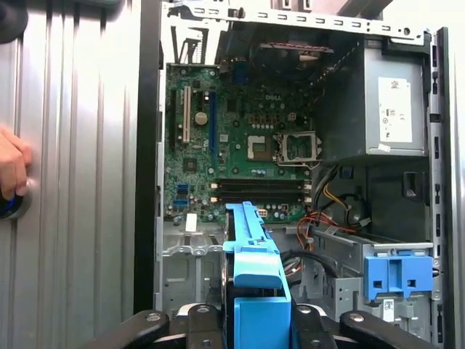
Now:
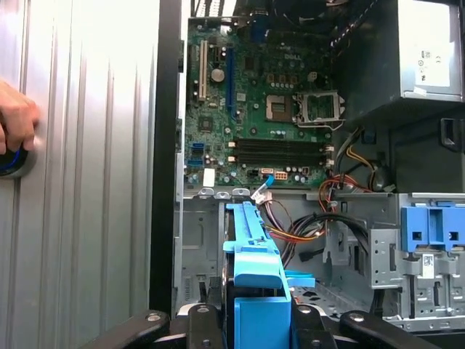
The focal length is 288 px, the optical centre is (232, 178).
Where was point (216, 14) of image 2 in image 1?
[198, 61]
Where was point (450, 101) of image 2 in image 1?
[412, 155]
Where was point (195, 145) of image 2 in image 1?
[180, 186]
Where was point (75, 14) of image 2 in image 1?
[66, 61]
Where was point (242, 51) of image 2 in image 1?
[224, 94]
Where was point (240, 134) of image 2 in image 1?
[223, 174]
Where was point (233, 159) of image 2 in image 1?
[215, 199]
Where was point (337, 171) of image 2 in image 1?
[315, 207]
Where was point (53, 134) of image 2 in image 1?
[46, 173]
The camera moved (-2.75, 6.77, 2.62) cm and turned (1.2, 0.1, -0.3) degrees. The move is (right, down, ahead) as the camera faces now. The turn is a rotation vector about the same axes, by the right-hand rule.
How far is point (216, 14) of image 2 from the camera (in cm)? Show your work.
In image 1: (198, 61)
Lens distortion: small
With the camera's turn undone = (198, 61) rotated by (-1.2, -0.1, 0.3) degrees = (198, 68)
Disparity in y = 68 - 14 = 54 px
Pixels from centre = 68 - 178 = -110 px
Depth = (focal length * move down - pixels from centre * move ahead) / disparity = (288 * 6.77 - (-110) * 2.62) / 54 = (1949.76 - (-288.2)) / 54 = 2237.96 / 54 = 41.4 cm
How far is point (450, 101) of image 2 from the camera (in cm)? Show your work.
In image 1: (412, 155)
Lens distortion: small
With the camera's turn undone = (412, 155) rotated by (-1.2, -0.1, 0.3) degrees = (411, 162)
Disparity in y = 162 - 101 = 61 px
Pixels from centre = 162 - 178 = -16 px
Depth = (focal length * move down - pixels from centre * move ahead) / disparity = (288 * 6.77 - (-16) * 2.62) / 61 = (1949.76 - (-41.92)) / 61 = 1991.68 / 61 = 32.7 cm
